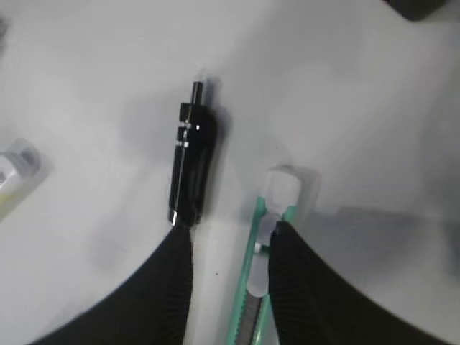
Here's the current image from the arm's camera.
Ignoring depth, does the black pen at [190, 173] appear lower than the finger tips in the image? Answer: No
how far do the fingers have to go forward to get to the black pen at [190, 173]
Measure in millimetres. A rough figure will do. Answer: Approx. 24 millimeters
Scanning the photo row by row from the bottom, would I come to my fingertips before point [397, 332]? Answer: No
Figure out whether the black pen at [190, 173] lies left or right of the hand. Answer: Left
